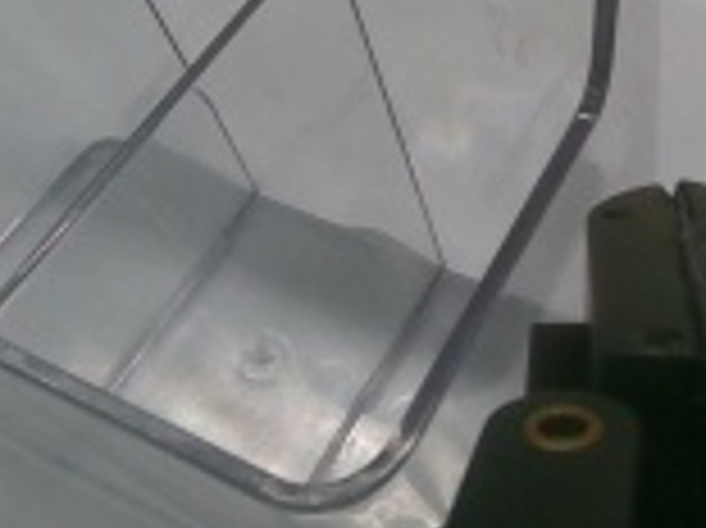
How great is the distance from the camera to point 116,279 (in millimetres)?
205

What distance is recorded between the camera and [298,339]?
0.188 m

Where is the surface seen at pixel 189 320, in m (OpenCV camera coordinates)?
(-0.029, 0.010, 0.196)

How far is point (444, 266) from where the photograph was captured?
0.623 feet

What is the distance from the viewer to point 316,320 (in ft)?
0.621

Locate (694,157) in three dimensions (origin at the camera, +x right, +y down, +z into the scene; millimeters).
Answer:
(65, -20, 181)

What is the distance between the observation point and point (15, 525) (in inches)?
7.04

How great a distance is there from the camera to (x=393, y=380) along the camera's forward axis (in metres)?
0.179

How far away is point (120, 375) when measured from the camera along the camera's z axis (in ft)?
0.629

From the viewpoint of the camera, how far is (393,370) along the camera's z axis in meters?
0.180

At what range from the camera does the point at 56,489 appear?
181 mm

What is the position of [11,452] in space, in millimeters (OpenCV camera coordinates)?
(-56, 32, 186)
